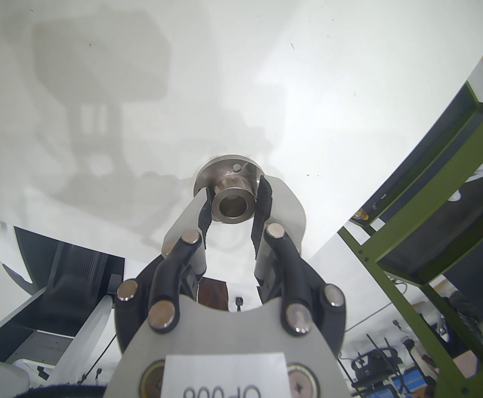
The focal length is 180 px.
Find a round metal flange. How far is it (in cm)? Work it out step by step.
Location: (232, 176)
Endpoints: (219, 221), (234, 155)
Span in pixels = sqrt((234 - 219)**2 + (221 - 155)**2) = 68 px
Real span ~ 4.6 cm
Depth = focal length * real span / span in pixels = 180 * 4.6 / 68 = 12.2 cm
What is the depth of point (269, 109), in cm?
11.2
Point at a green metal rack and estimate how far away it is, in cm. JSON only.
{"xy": [430, 202], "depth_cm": 39.3}
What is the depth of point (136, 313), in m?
0.062
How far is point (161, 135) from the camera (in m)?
0.116
